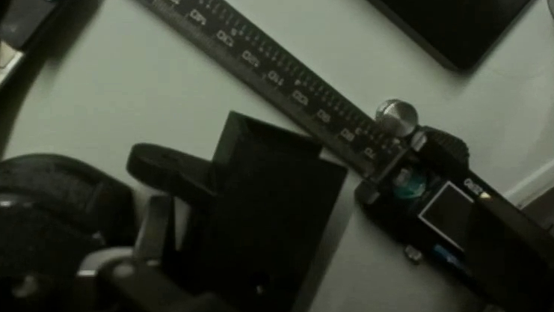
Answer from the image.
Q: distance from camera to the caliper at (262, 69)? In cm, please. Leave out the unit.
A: 16.9
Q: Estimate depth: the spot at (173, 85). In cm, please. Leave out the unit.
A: 17.0
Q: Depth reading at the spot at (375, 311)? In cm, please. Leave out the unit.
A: 19.9
